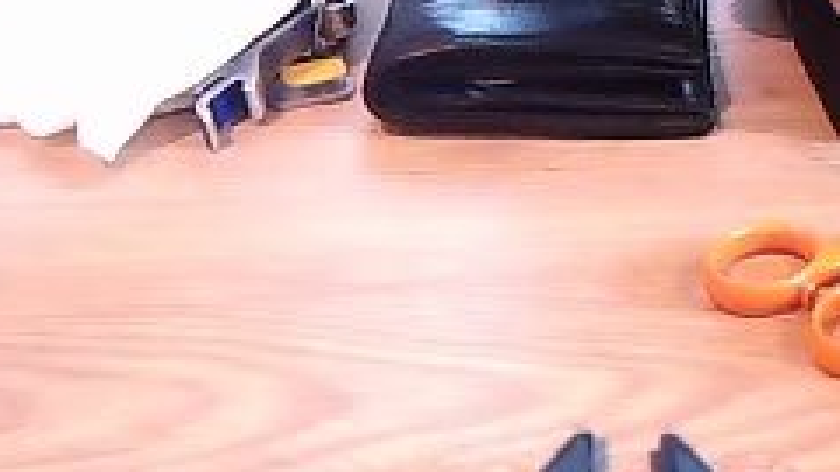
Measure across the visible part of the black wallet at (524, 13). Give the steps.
Physical size ≈ 8.7 cm
Edges: (390, 13), (705, 13)
Apparent size = 705 − 390 = 315 px
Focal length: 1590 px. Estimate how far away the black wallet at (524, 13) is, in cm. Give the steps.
Depth = focal length × physical size ÷ apparent size = 1590 × 8.7 ÷ 315 = 43.9 cm
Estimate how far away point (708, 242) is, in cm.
38.5
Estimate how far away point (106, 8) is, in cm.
43.1
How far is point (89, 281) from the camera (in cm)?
37.0
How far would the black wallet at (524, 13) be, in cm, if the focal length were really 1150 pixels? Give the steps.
Depth = focal length × physical size ÷ apparent size = 1150 × 8.7 ÷ 315 = 31.8 cm
